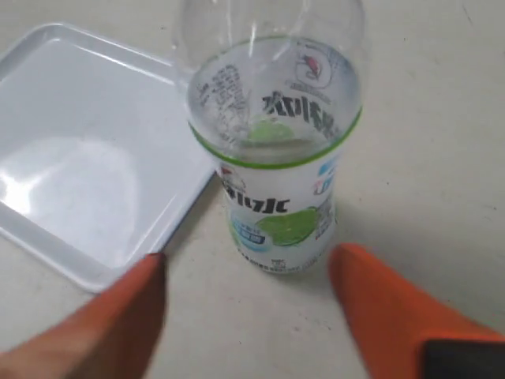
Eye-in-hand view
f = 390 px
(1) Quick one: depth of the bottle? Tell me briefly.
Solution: The bottle sits about 148 millimetres away.
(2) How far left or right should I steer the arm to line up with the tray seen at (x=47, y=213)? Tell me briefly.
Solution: Around 160 millimetres to the left.
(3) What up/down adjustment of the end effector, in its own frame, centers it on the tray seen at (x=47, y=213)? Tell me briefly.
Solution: Go 63 millimetres down.
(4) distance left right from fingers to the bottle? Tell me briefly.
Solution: Roughly 8 millimetres to the right.
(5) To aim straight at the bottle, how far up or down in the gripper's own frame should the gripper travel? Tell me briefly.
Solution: Target offset 27 millimetres up.
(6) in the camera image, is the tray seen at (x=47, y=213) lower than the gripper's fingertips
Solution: No.
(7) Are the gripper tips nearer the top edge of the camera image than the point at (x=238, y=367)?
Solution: Yes.
